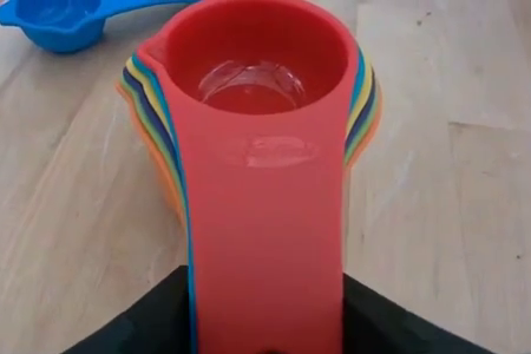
fingers to the stacked handles located at column 267, row 342 how far
Roughly is fine.
3 cm
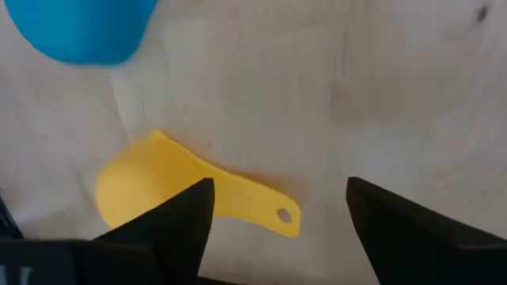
fingers to the yellow cup located at column 127, row 190 how far
Roughly is fine.
9 cm
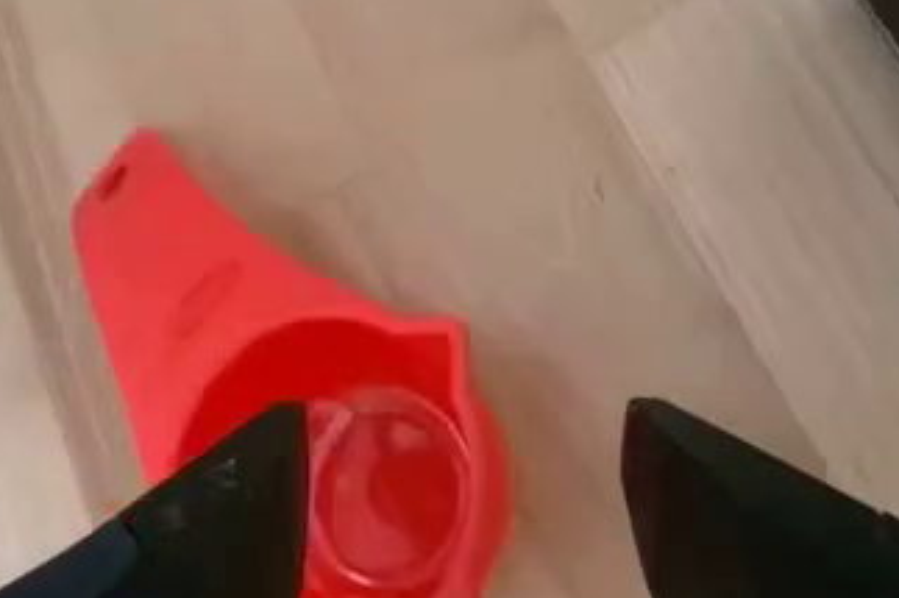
fingers to the bowl located at column 377, row 496 how far
Roughly is fine.
6 cm
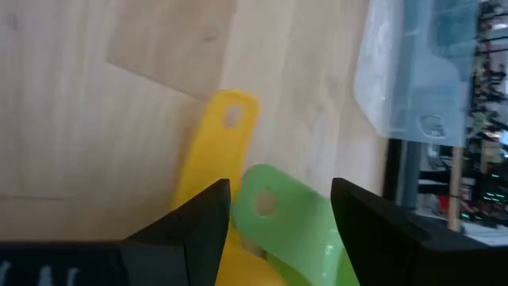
fingers to the yellow plastic cup located at column 213, row 155 how far
Roughly is fine.
3 cm
